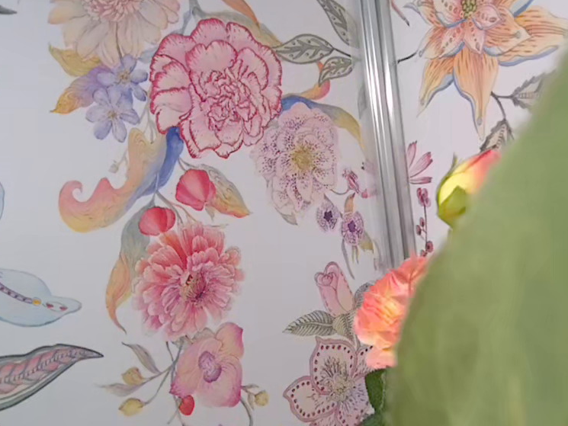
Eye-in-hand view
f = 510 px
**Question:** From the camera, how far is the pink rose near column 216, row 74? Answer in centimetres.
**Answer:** approximately 59.0 centimetres

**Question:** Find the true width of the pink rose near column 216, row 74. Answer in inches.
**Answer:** approximately 5.9 inches

